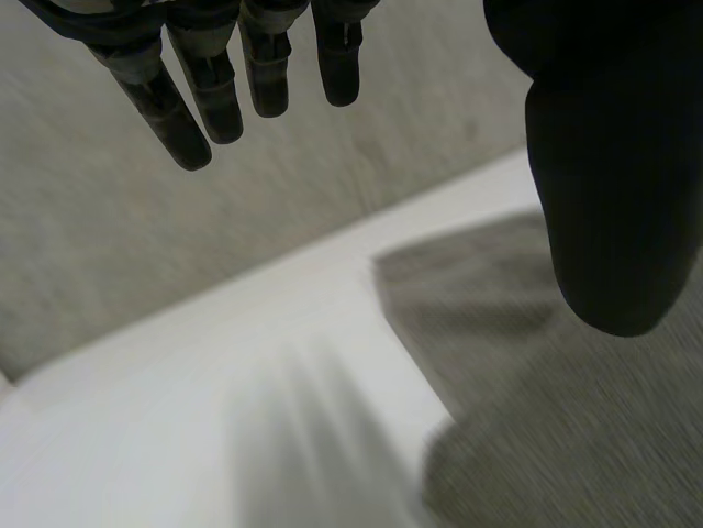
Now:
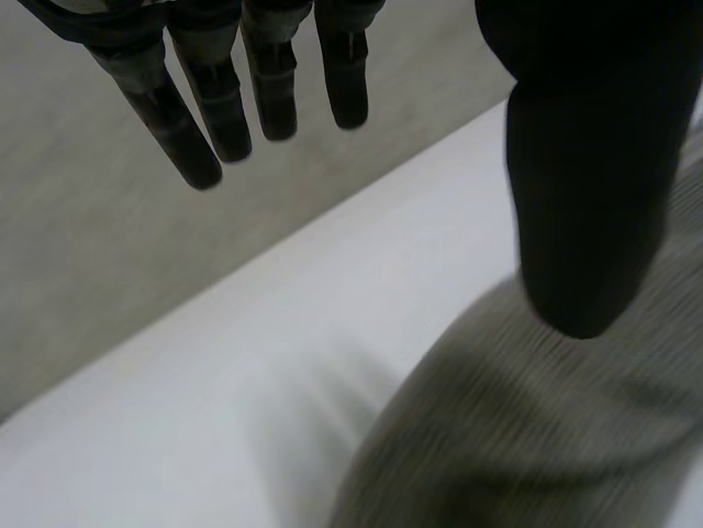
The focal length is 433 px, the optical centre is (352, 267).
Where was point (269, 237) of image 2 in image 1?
[296, 249]
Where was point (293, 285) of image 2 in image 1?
[316, 306]
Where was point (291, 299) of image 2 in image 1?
[312, 321]
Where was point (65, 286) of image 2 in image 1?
[89, 272]
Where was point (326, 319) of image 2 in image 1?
[346, 349]
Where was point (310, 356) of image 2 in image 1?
[325, 387]
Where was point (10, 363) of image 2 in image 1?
[24, 340]
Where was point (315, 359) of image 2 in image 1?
[330, 391]
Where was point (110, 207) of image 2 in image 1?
[144, 200]
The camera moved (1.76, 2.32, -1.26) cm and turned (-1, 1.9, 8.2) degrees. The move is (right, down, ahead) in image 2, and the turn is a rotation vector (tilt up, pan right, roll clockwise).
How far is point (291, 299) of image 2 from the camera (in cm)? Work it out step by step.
Same point in image 1: (312, 321)
Lens distortion: small
Corrected for the turn = (312, 321) rotated by (1, -1.9, -8.2) degrees = (305, 320)
Shift in y = 320 - 299 = 21 px
Pixels from centre = 320 - 267 = 53 px
Depth = (focal length * move down - pixels from centre * move ahead) / shift = (433 * 2.32 - 53 * (-1.26)) / 21 = (1004.56 - (-66.78)) / 21 = 1071.34 / 21 = 51.0 cm
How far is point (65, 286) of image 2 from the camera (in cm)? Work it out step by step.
Same point in image 1: (89, 272)
Lens distortion: small
Corrected for the turn = (89, 272) rotated by (1, -1.9, -8.2) degrees = (72, 304)
Shift in y = 304 - 286 = 18 px
Pixels from centre = 304 - 267 = 37 px
Depth = (focal length * move down - pixels from centre * move ahead) / shift = (433 * 2.32 - 37 * (-1.26)) / 18 = (1004.56 - (-46.62)) / 18 = 1051.18 / 18 = 58.4 cm
